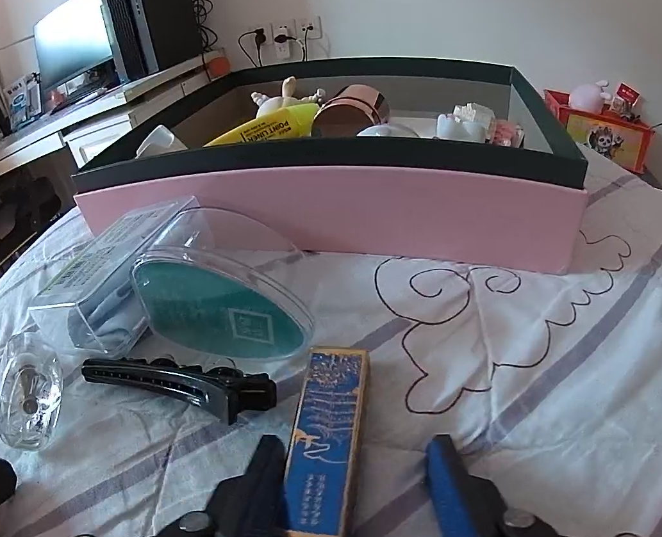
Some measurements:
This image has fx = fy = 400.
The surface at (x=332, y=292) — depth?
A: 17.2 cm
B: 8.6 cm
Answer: A
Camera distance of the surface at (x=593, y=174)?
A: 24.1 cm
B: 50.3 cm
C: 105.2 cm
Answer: A
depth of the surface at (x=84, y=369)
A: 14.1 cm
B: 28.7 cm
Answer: A
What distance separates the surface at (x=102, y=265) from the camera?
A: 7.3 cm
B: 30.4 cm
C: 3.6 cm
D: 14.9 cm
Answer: D
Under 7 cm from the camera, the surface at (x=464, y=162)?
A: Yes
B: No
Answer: B
